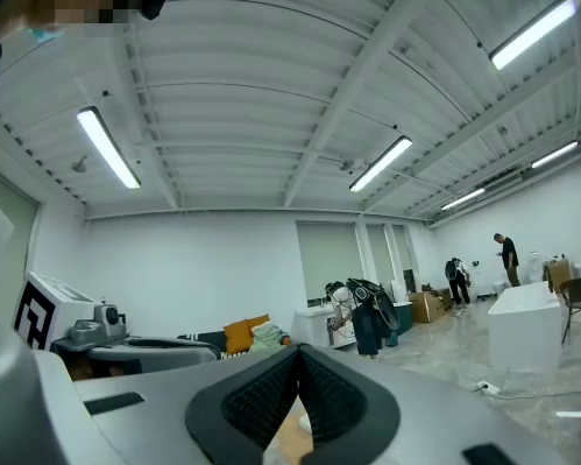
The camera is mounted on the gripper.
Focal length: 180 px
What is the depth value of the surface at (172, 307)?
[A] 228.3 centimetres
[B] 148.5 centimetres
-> A
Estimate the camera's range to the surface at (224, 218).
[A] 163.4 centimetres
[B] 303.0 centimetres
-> B
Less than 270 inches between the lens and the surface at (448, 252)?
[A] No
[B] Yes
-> B
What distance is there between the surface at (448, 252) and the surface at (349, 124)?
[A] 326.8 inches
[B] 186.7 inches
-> B
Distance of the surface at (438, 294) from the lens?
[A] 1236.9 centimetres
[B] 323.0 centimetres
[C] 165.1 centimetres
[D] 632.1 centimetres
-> B
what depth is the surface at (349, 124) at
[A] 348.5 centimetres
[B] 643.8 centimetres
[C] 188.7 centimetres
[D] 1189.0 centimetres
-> C
